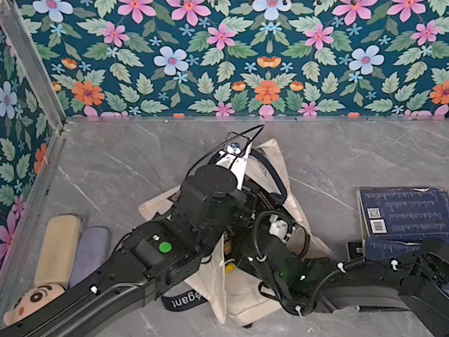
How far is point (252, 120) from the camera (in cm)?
124.6
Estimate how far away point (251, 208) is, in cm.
66.6
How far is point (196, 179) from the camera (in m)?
0.55
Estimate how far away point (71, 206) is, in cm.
104.7
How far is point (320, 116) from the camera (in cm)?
126.3
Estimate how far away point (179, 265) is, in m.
0.53
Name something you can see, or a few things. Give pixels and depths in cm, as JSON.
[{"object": "dark blue barcode book", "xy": [414, 213], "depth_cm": 97.2}, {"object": "beige glasses case", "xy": [61, 239], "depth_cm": 95.4}]
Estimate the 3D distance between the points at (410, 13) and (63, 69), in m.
0.88
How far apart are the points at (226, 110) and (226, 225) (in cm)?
66.8
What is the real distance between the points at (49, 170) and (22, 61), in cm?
28.9
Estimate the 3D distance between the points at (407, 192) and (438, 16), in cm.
42.0
